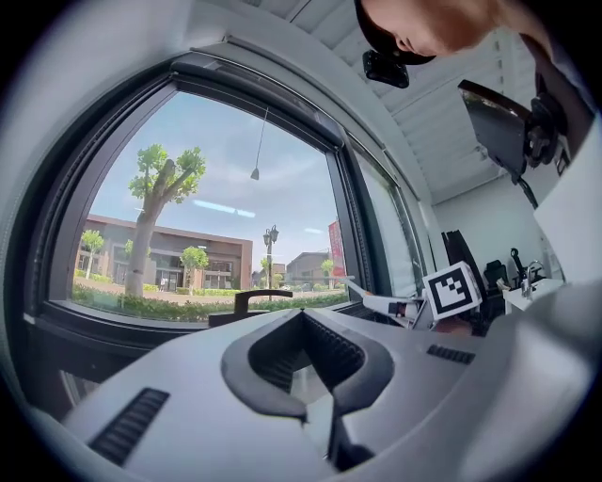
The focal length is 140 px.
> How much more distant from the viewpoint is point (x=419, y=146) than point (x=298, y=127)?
around 93.7 cm
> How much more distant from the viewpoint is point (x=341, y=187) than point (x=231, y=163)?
around 22.8 cm
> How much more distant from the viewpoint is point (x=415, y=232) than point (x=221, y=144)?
around 119.6 cm
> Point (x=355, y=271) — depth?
around 48.6 cm
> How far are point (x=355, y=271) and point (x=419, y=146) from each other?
around 230.5 cm
